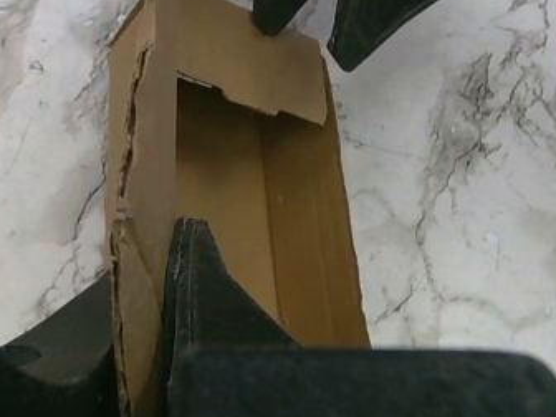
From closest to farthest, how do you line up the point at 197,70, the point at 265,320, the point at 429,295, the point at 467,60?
the point at 265,320, the point at 197,70, the point at 429,295, the point at 467,60

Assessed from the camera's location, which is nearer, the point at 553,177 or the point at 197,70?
the point at 197,70

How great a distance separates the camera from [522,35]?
0.407 meters

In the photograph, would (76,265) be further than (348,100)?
No

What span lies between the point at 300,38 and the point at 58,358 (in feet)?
0.847

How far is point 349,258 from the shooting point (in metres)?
0.286

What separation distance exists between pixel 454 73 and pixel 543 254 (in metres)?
0.112

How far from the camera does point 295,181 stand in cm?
31.6

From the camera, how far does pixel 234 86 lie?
0.272 metres

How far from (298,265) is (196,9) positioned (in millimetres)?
123

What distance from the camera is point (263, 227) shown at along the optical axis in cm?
31.6

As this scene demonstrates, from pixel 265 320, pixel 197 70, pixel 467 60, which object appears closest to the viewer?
pixel 265 320

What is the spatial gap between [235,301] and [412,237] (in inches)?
10.04

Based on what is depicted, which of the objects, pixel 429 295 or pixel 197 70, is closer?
pixel 197 70

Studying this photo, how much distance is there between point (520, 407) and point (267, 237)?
0.925 ft

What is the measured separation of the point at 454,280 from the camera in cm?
33.5

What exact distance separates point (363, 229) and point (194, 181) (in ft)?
0.298

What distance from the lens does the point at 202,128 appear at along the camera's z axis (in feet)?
1.046

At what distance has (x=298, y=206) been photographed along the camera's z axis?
0.310 m

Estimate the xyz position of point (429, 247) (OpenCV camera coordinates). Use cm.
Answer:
(7.5, 1.9, 33.9)

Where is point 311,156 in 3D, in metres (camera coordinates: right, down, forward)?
(0.016, -0.025, 0.313)

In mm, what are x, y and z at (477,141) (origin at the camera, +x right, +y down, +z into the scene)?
(109, -38, 370)

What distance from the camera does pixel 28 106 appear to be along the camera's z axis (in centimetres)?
32.7
